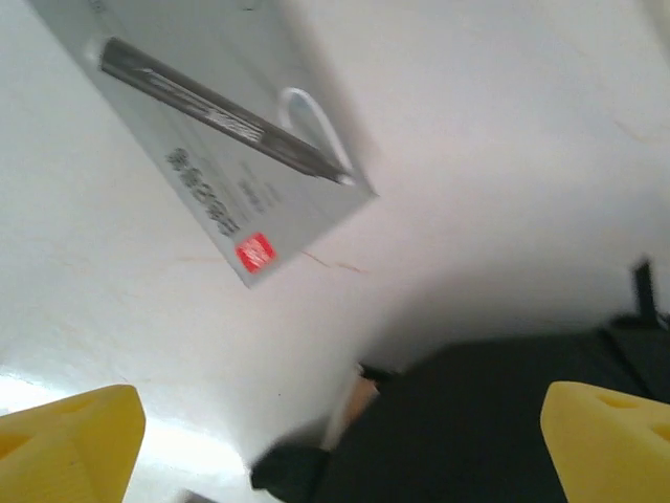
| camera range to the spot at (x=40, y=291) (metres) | 0.193 |
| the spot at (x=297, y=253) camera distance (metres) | 0.205 |
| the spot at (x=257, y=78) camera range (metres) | 0.179 |
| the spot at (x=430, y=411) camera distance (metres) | 0.254 |
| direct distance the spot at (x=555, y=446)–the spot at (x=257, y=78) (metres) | 0.170 |
